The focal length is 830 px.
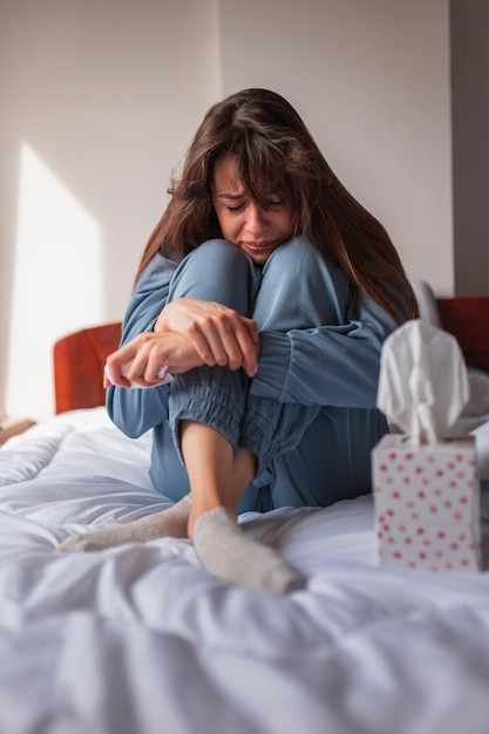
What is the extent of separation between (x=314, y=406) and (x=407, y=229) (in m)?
1.50

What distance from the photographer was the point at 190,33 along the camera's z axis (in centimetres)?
258

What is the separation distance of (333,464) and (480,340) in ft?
4.72

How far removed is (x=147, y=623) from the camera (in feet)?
2.44

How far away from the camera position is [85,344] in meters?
2.48

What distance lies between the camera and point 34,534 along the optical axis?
1043mm

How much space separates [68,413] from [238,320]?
128 cm

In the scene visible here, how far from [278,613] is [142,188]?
2112 mm

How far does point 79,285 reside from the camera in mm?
2754

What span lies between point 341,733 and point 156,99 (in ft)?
7.73

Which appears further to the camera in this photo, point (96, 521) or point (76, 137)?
point (76, 137)

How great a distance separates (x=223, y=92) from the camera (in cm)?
248

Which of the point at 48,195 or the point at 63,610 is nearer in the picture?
the point at 63,610

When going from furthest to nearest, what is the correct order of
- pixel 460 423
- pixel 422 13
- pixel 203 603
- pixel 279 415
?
1. pixel 422 13
2. pixel 460 423
3. pixel 279 415
4. pixel 203 603

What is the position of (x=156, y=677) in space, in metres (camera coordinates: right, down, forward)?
(-0.07, 0.23, 0.62)

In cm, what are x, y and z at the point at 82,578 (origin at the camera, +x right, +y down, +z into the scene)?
(-16, 21, 82)

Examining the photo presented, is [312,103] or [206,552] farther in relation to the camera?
[312,103]

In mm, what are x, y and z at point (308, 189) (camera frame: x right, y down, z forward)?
(98, -270, 1260)

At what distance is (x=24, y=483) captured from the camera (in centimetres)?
132

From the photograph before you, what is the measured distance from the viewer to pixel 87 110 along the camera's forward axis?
2.67m

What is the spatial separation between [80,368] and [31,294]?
0.48 meters

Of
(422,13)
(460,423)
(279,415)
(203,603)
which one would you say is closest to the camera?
(203,603)

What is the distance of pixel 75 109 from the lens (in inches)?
105
